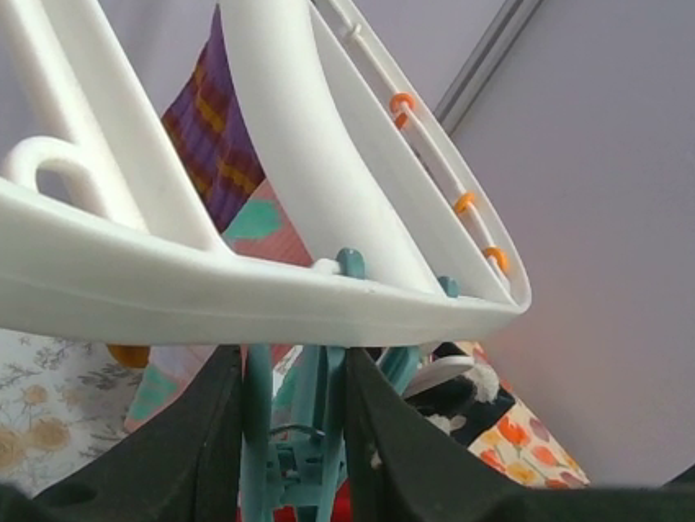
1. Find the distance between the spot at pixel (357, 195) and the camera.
That's 5.9 in.
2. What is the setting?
Indoors, beside a plain pale wall
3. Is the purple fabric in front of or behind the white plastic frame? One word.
Behind
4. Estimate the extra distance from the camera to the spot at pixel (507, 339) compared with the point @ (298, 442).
Around 28.7 in deeper.
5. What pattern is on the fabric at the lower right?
It has an orange, red and yellow floral print on a pale background.
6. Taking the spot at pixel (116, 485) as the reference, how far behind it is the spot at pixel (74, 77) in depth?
by 0.9 in
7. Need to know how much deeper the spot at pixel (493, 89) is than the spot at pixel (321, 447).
By about 28.5 in.
